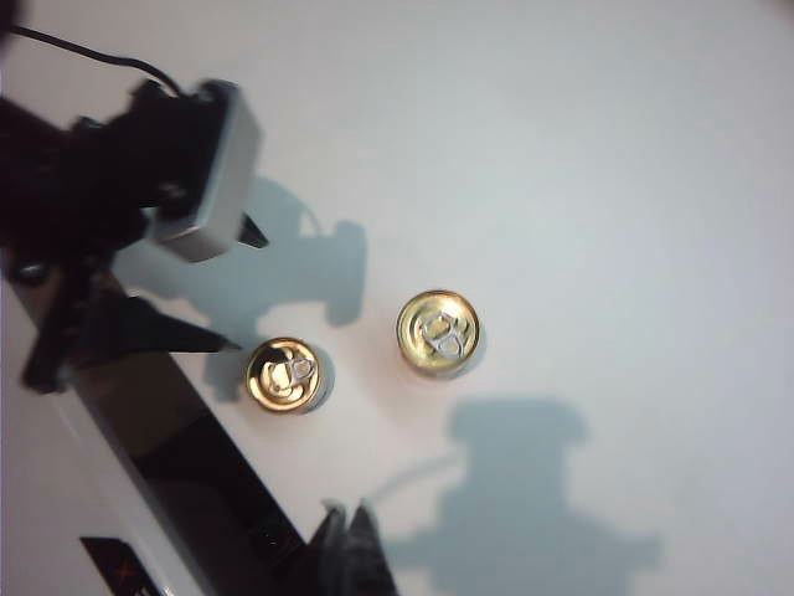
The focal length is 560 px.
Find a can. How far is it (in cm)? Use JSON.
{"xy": [437, 323], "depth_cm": 35.8}
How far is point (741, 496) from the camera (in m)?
0.40
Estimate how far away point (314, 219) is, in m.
0.46
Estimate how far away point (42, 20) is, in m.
0.51
